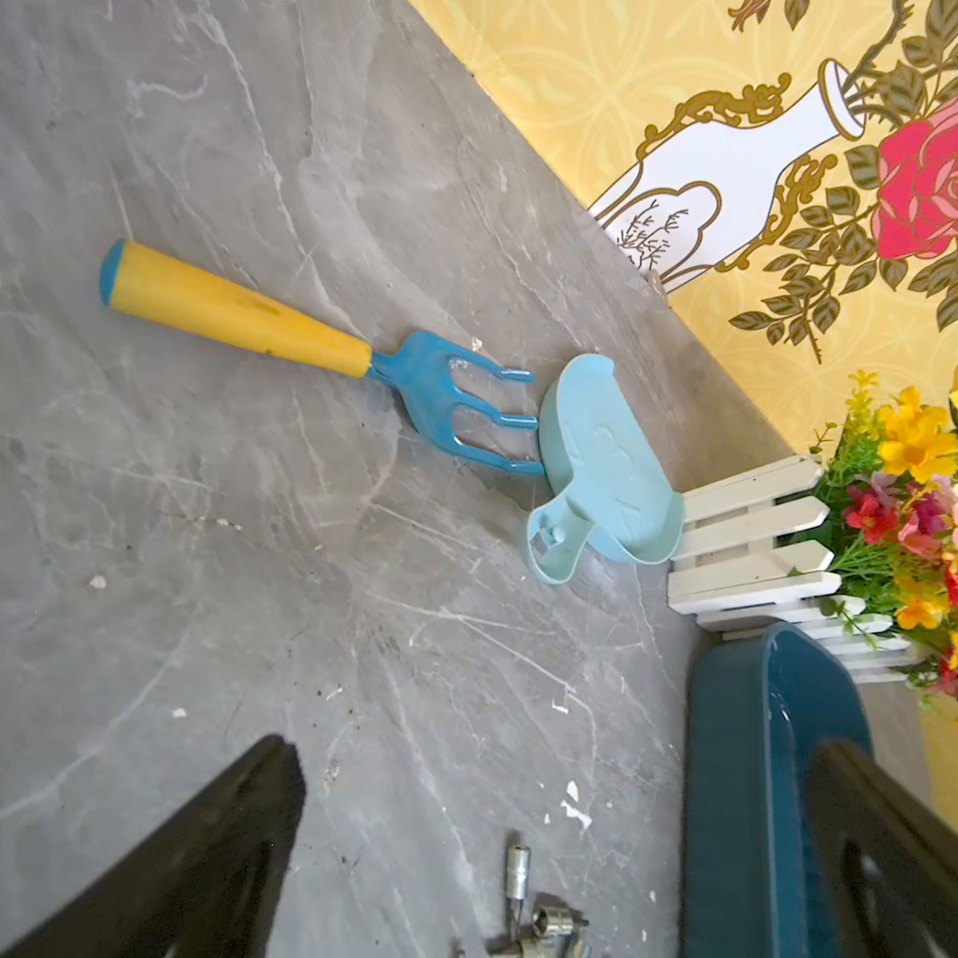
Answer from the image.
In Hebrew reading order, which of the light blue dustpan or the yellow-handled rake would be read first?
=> the light blue dustpan
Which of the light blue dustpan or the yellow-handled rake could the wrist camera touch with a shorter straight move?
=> the yellow-handled rake
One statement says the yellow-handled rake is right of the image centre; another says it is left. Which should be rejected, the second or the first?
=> the first
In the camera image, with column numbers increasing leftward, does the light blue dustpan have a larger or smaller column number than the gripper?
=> smaller
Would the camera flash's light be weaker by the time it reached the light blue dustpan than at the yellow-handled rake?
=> yes
